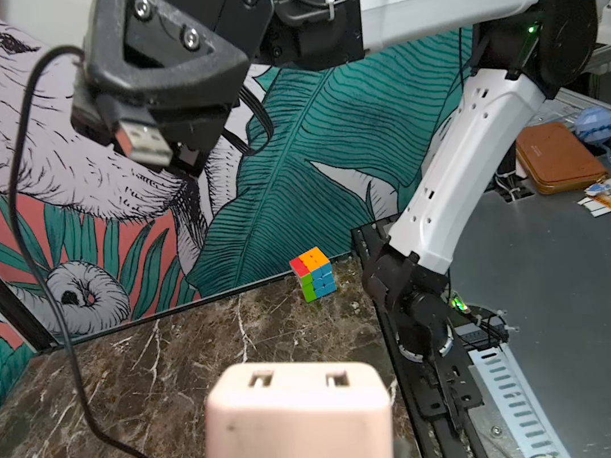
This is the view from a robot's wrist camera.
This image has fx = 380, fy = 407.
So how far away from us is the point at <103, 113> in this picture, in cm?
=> 12.9 cm.
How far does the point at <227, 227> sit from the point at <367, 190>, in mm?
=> 279 mm.
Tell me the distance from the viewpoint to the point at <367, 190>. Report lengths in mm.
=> 737 mm.
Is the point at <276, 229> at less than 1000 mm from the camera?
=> Yes.
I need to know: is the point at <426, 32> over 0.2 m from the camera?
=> Yes.
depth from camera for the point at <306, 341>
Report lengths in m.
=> 0.580 m.
